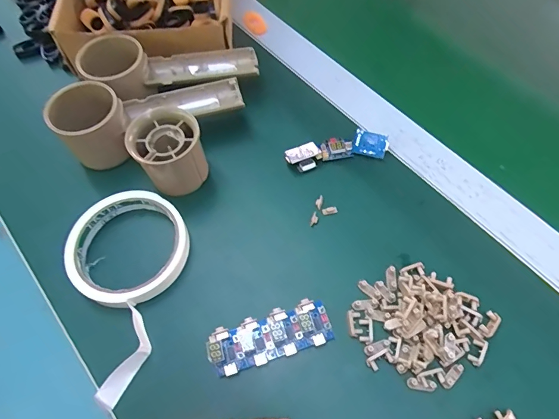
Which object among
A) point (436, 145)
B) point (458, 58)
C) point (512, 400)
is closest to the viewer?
point (512, 400)

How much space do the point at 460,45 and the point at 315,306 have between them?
1.454m

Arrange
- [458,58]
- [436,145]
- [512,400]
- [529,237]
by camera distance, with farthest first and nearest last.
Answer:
[458,58] → [436,145] → [529,237] → [512,400]

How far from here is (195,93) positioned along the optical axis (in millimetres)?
371

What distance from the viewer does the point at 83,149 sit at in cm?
35.7

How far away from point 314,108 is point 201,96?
10.5cm

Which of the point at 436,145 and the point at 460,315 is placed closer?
the point at 460,315

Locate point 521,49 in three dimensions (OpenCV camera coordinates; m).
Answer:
(0.839, -0.555, 1.393)

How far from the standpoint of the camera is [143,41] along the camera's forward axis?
38.2 centimetres

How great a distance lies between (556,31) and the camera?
1.311 m

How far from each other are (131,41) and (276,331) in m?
0.283

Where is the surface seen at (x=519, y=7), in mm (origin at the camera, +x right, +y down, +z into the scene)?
(767, -645, 1288)

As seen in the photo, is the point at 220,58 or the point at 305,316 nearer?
the point at 305,316

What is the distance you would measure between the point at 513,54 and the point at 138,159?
152.5cm

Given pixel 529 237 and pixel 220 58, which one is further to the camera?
pixel 220 58

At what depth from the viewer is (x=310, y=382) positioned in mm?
278

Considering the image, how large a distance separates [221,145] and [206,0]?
8.01 inches

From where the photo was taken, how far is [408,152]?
1.185ft

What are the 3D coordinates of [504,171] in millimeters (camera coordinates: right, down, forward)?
(842, -142, 1490)

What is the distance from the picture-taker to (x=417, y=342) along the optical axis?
0.912ft

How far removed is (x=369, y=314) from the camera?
0.961 ft

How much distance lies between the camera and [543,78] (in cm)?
144.5

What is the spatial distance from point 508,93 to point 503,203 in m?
1.368
